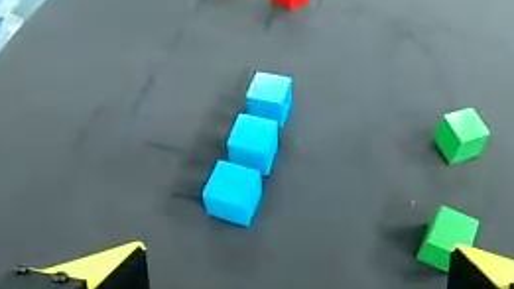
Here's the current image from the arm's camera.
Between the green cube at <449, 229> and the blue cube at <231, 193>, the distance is 14.3cm.
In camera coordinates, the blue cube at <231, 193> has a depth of 25.9cm.
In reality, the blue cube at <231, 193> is 3.5cm wide.
